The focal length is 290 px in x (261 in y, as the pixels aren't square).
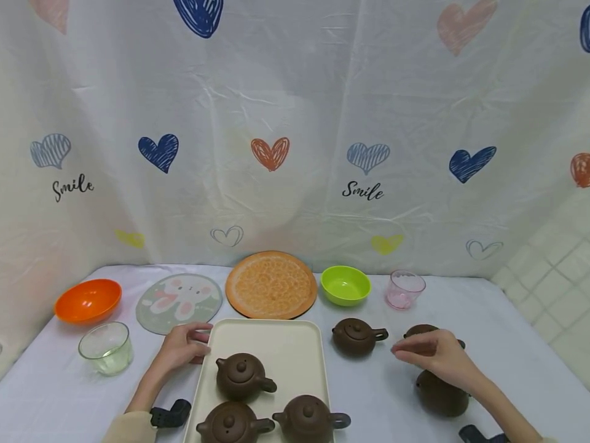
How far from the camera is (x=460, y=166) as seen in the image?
23.10 inches

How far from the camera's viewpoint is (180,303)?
0.626 m

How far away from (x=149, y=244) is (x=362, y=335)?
521 mm

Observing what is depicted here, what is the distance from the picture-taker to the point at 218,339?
54.7 cm

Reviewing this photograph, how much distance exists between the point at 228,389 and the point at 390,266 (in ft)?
1.607

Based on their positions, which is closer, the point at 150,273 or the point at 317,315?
the point at 317,315

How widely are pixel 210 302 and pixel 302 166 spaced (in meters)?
0.385

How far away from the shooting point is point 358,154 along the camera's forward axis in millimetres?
582

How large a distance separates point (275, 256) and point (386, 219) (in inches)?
11.59

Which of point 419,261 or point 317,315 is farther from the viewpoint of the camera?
point 419,261

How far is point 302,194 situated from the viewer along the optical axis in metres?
0.641

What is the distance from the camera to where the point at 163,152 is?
55.5 cm

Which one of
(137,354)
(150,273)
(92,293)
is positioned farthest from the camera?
(150,273)

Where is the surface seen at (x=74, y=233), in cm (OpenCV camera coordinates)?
(-46.6, 2.7, 59.2)

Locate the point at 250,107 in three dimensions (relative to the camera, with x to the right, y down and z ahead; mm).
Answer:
(-80, -228, 518)

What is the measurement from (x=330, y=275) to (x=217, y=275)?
27.4cm

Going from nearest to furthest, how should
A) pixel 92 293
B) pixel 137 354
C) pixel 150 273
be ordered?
pixel 137 354 < pixel 92 293 < pixel 150 273

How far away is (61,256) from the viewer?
565 millimetres

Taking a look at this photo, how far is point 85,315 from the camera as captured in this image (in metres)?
0.569

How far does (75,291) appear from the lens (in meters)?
0.573

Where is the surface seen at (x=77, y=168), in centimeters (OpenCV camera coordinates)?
(-41.5, -11.3, 53.7)

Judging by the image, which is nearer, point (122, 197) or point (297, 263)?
point (122, 197)

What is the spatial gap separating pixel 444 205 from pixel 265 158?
40.3cm
